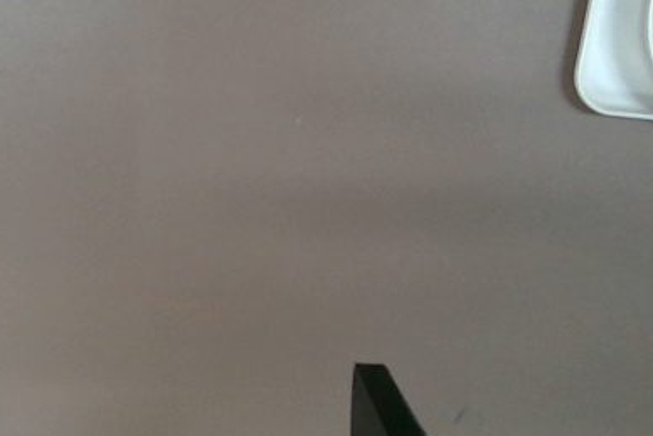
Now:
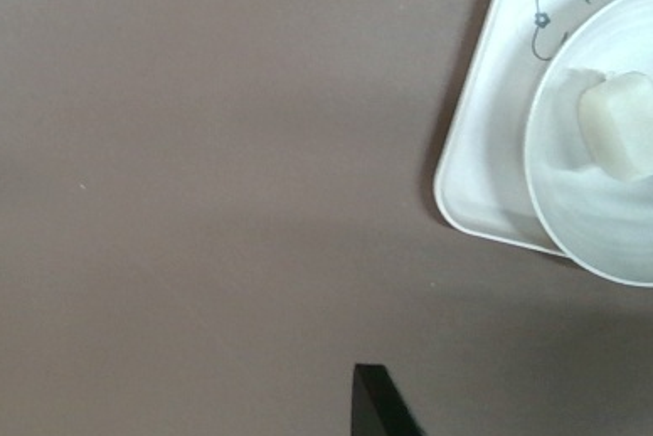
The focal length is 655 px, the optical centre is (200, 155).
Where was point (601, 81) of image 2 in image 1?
out of view
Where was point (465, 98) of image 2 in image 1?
[592, 7]
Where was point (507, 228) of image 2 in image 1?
[640, 107]
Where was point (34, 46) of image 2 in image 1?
[251, 18]
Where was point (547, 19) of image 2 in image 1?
out of view
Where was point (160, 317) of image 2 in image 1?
[368, 217]
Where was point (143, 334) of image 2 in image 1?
[357, 232]
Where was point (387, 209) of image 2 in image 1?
[539, 106]
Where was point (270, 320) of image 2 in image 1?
[455, 208]
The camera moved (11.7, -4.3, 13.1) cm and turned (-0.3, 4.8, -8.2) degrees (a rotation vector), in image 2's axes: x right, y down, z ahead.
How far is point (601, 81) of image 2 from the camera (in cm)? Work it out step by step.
Same point in image 1: out of view, so can't triangulate
Depth ≈ 42.5 cm
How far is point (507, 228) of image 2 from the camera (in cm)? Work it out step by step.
Same point in image 1: (640, 107)
Lens distortion: small
Without the rotation = (640, 107) rotated by (0.3, -4.8, 8.2) degrees = (567, 162)
Parallax in y = 162 - 228 = -66 px
Pixels from centre = 162 - 155 = 7 px
Depth = (focal length * move down - pixels from centre * move ahead) / parallax = (655 * (-4.3) - 7 * 13.1) / (-66) = (-2816.5 - 91.7) / (-66) = -2908.2 / (-66) = 44.1 cm
